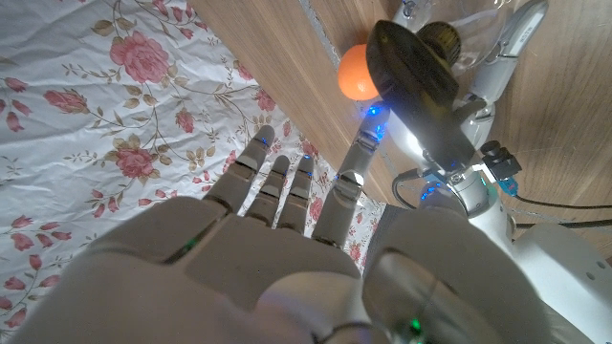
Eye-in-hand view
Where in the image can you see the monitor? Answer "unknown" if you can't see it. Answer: unknown
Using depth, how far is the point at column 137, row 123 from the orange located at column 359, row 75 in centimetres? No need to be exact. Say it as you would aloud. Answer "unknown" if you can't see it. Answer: Forty-one centimetres
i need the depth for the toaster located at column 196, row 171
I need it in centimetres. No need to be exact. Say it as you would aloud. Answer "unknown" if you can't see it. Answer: unknown
